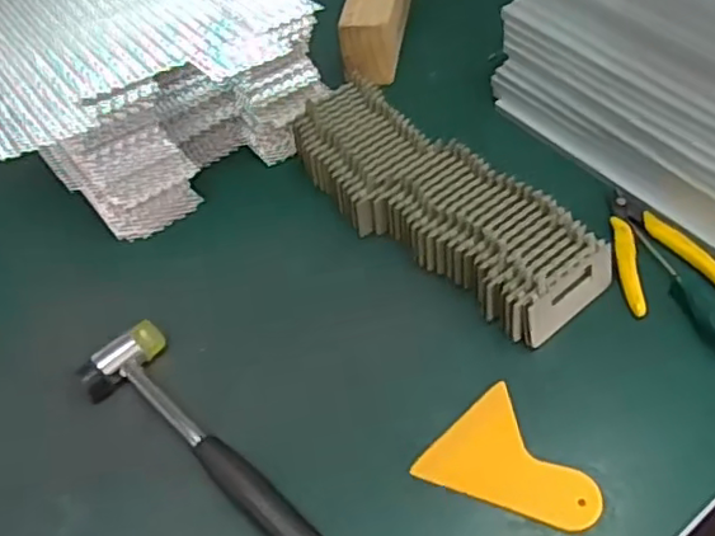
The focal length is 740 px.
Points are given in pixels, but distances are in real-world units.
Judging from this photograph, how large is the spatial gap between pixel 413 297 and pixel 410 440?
11.1cm

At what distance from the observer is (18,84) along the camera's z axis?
1.689 ft

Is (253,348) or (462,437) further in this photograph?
(253,348)

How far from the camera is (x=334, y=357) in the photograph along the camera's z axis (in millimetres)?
584

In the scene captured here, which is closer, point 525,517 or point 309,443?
point 525,517

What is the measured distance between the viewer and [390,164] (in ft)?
1.865

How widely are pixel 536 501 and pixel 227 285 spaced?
275 millimetres

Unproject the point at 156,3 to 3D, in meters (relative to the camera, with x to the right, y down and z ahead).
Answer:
(-0.159, -0.210, 0.595)

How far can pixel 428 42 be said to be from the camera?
760mm

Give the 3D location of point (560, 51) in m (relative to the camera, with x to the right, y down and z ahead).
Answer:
(0.168, -0.179, 0.595)

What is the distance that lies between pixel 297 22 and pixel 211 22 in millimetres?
66

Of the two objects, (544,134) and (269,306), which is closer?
(269,306)

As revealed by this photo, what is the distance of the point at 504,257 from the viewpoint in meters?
0.503

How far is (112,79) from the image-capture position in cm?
51.8

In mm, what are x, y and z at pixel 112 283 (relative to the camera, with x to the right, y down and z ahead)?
(-185, 12, 580)

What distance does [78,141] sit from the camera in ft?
1.788

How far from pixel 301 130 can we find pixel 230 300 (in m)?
0.155

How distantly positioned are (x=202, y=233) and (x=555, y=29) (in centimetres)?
33.1

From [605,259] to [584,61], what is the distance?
17.0cm

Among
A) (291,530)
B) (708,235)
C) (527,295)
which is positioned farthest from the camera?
(708,235)

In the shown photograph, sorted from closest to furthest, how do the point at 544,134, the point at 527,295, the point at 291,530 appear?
the point at 291,530
the point at 527,295
the point at 544,134

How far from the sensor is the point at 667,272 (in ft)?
1.756

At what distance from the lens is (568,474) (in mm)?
449
